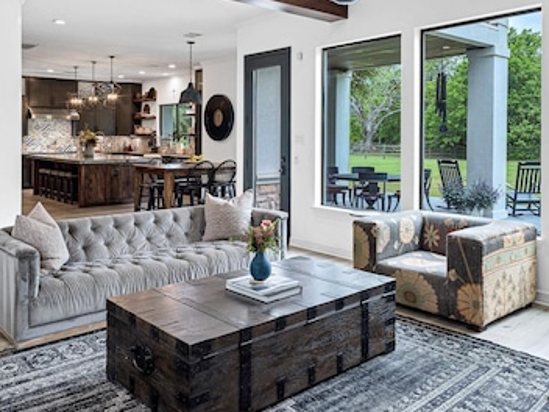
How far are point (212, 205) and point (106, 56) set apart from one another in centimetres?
613

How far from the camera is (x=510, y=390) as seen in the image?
9.61 ft

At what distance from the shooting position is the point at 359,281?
3294 mm

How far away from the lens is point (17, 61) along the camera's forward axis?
5351mm

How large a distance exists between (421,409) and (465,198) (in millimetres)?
2740

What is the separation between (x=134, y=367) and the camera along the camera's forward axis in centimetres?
267

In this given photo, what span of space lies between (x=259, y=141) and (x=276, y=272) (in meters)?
3.66

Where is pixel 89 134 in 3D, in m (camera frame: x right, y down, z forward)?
(-3.56, -1.37, 9.85)

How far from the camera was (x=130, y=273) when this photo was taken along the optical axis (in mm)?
3675

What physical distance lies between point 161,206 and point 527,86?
574 centimetres

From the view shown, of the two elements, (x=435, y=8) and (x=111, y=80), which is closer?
(x=435, y=8)

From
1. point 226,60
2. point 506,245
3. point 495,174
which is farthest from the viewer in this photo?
point 226,60

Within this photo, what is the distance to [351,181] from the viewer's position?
236 inches

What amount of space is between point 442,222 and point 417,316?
2.93 feet

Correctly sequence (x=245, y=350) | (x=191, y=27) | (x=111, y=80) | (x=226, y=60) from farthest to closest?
(x=111, y=80) → (x=226, y=60) → (x=191, y=27) → (x=245, y=350)

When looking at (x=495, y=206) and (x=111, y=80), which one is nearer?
(x=495, y=206)

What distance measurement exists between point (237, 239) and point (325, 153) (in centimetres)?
204

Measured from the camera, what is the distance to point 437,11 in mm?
4811

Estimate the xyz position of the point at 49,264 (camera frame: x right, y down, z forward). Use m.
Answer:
(-1.51, 0.38, 3.51)

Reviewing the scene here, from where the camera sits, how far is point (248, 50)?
685 centimetres

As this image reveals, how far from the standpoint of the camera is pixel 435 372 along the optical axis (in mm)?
3129

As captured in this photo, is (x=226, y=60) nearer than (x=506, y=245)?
No

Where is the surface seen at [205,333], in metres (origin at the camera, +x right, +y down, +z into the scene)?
(-0.32, 0.56, 2.44)
